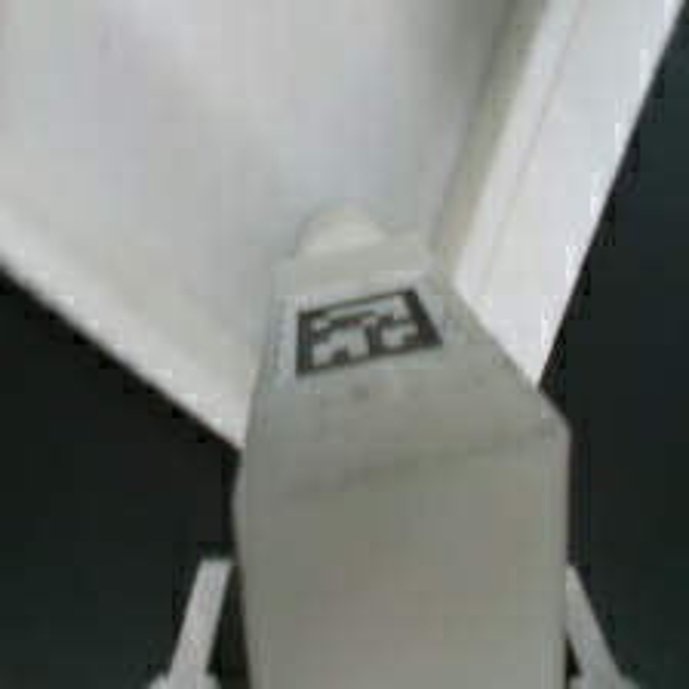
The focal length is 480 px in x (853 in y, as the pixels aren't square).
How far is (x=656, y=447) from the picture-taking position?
16.0 centimetres

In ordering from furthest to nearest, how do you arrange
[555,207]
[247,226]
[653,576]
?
[653,576], [247,226], [555,207]

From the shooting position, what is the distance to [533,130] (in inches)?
4.50

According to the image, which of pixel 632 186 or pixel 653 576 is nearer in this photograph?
pixel 632 186

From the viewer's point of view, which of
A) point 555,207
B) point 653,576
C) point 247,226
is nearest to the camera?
point 555,207

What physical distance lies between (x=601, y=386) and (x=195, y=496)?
13.0 cm

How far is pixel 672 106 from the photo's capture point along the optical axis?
143 mm

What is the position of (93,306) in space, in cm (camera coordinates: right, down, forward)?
(-6.0, -0.4, 11.5)

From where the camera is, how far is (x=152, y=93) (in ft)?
0.435

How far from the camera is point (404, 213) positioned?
0.142 metres

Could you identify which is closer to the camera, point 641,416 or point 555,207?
point 555,207

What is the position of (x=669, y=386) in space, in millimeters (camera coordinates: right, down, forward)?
(103, 9, 157)

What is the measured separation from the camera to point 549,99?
0.114 metres

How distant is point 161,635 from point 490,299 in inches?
4.70

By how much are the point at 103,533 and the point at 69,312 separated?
0.176 feet

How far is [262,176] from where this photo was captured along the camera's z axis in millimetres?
138

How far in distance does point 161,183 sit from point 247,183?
2.4cm

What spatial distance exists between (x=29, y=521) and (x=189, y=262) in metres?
0.069

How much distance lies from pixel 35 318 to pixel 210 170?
2.23 inches

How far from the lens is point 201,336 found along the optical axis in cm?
13.1

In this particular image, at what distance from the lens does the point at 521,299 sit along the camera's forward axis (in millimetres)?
121

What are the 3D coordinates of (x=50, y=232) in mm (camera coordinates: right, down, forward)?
(-74, -15, 120)

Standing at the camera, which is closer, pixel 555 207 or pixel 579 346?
pixel 555 207
